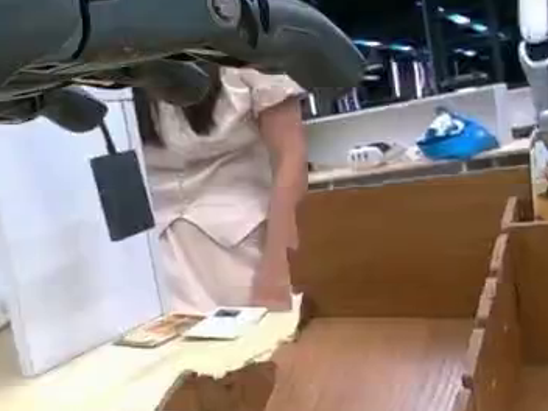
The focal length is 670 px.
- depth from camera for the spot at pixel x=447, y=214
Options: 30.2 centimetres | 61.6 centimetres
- 30.2 centimetres
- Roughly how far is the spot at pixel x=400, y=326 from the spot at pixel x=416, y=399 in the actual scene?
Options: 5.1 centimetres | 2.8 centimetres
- 5.1 centimetres
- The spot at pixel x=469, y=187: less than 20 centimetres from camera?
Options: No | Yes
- No
